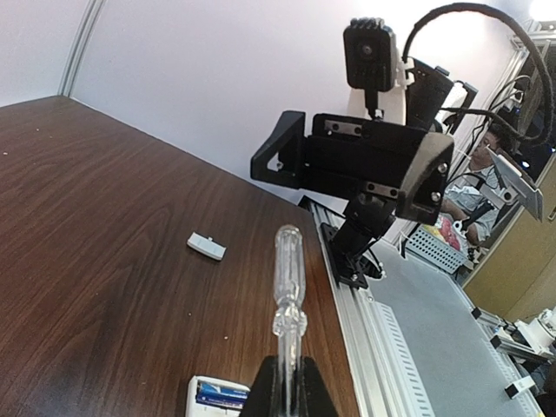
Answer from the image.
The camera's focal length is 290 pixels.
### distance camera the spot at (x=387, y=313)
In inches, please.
18.0 in.

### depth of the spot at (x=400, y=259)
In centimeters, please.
73.1 cm.

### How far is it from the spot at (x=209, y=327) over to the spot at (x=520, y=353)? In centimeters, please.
84.7 cm.

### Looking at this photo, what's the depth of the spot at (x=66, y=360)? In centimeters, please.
15.9 cm.

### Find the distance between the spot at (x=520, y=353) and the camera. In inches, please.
22.8 in.

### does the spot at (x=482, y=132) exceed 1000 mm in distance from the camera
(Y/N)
N.

